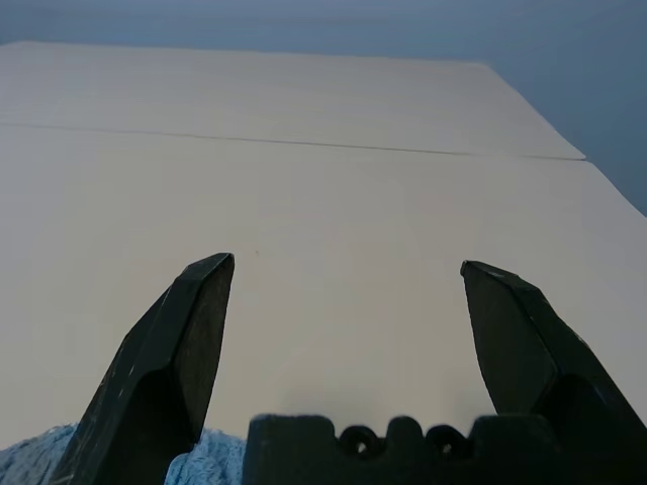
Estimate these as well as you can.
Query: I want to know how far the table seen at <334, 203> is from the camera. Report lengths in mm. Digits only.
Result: 339
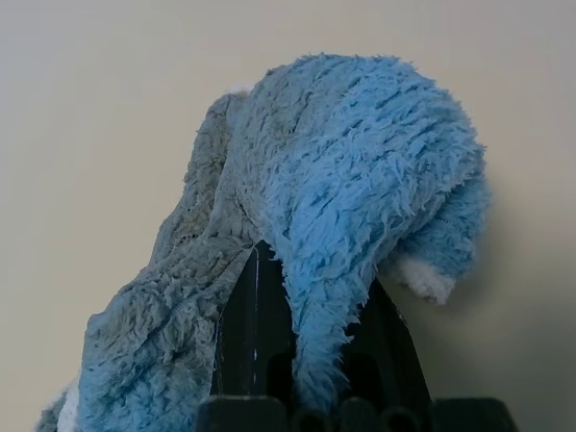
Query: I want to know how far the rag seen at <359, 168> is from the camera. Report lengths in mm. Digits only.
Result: 85
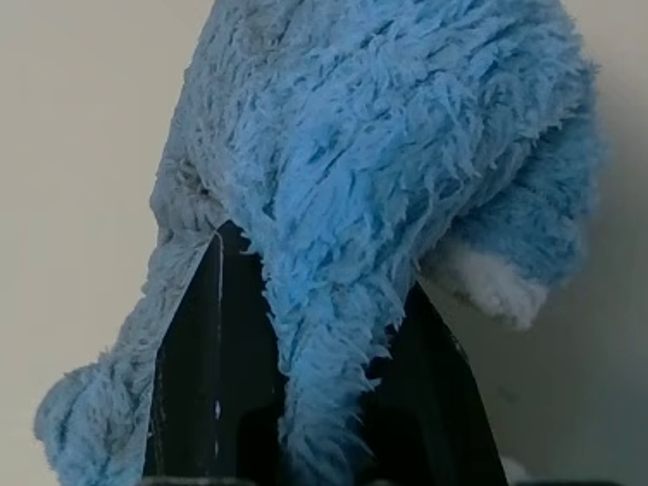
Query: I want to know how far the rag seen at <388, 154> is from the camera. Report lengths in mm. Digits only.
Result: 82
